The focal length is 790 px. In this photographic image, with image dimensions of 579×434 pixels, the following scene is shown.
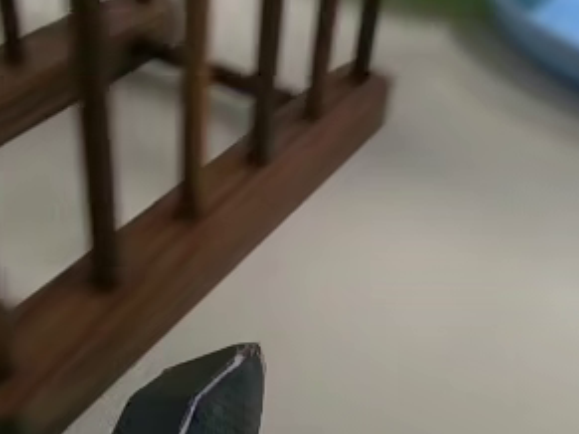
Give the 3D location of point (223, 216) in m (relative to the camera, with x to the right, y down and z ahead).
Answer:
(-0.018, 0.000, 0.233)

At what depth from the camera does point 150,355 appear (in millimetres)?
212

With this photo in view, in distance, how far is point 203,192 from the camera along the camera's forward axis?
0.736 ft

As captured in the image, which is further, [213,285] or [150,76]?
[150,76]

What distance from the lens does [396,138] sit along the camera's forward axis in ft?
1.031

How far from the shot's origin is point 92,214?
191 millimetres

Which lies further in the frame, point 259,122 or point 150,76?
point 150,76

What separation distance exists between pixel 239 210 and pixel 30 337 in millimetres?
74

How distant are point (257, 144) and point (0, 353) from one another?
0.344 feet

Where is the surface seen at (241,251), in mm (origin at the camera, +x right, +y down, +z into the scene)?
(-14, 11, 244)

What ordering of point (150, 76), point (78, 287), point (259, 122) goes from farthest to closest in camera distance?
point (150, 76) > point (259, 122) > point (78, 287)

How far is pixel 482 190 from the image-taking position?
0.291m

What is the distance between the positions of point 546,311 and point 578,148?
0.113 metres

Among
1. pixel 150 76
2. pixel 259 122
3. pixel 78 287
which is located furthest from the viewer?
pixel 150 76

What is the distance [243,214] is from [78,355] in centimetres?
6.9

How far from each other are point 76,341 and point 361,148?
0.149m

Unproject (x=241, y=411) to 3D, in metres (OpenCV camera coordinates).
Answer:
(-0.006, 0.023, 0.094)

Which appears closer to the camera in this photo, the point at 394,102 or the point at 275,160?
the point at 275,160

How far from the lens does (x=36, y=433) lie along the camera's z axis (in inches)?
7.13

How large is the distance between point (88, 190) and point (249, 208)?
0.206 ft

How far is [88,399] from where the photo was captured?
196 mm

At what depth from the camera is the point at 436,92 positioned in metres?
0.349

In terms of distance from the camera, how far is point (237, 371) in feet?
0.306
